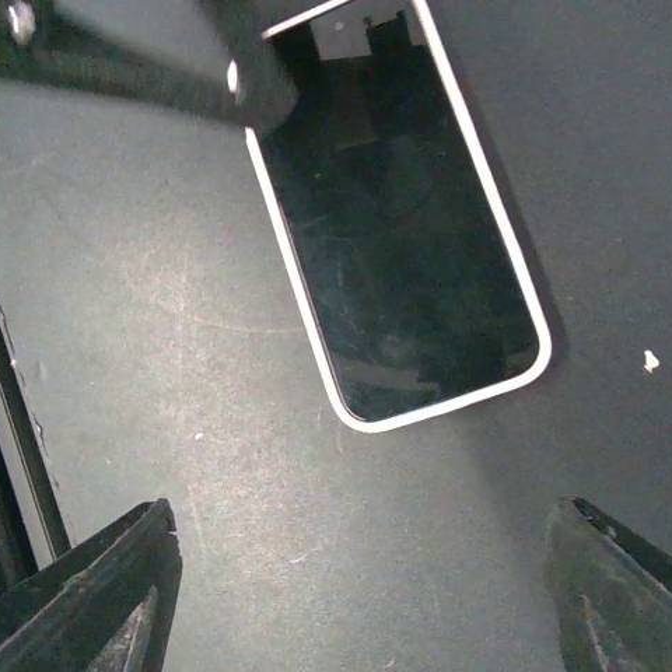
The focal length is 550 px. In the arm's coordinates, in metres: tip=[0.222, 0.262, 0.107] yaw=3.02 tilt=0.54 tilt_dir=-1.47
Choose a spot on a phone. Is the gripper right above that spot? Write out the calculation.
Phone: at (424, 321)
Spot straight below the gripper: (398, 453)
Error right in the picture ≈ 0.009 m
Error up in the picture ≈ 0.046 m
Picture right, in the arm's axes = (cos(yaw), sin(yaw)) = (cos(3.02), sin(3.02)) = (-0.993, 0.121)
Picture up, in the arm's axes = (-sin(yaw), cos(yaw)) = (-0.121, -0.993)
Move = error right * picture right + error up * picture up = 0.009 * (-0.993, 0.121) + 0.046 * (-0.121, -0.993) = (-0.015, -0.045) m
Target = tip + move = (0.222, 0.262) + (-0.015, -0.045) = (0.207, 0.217) m
Distance to move = sqrt((-0.015)^2 + (-0.045)^2) = 0.047 m
Lined up (within 0.02 m)? 0.047 >= 0.02, so no
